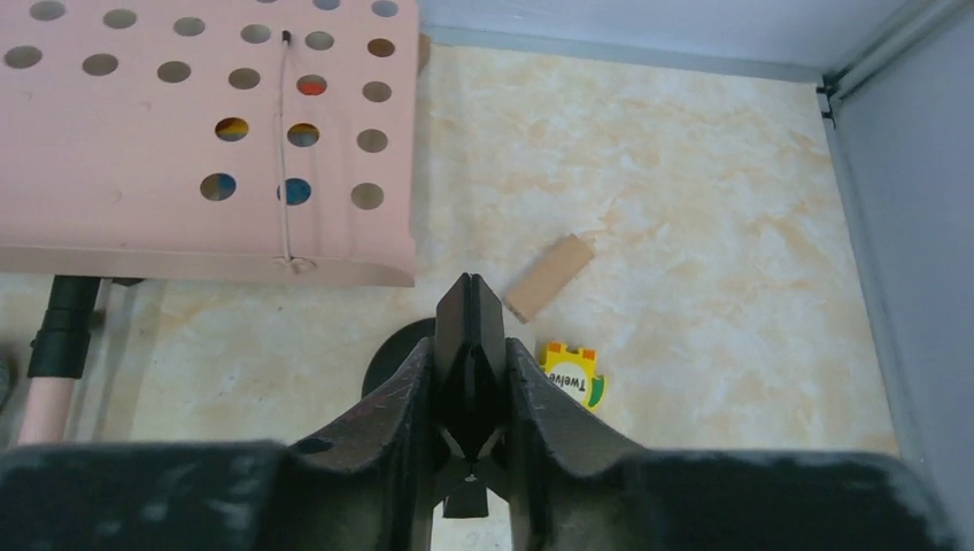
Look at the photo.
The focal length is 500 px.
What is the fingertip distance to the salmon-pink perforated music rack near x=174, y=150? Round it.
Roughly 25 cm.

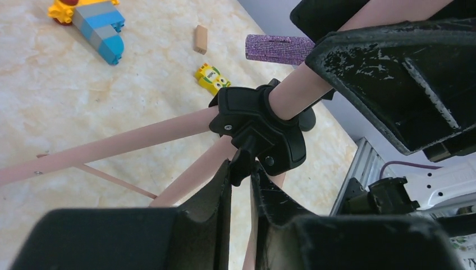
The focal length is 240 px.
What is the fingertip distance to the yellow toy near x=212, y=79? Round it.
Roughly 38 cm.

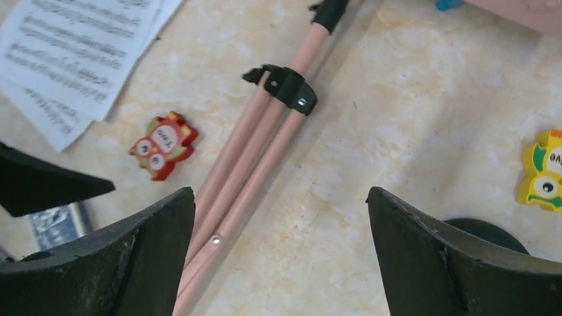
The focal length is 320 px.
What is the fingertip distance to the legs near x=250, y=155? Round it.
Roughly 16 cm.

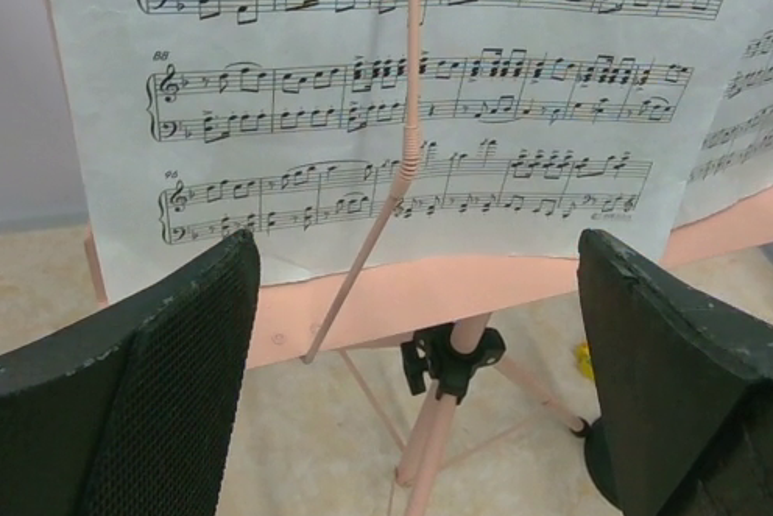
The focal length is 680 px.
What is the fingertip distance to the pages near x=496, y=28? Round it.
Roughly 8 cm.

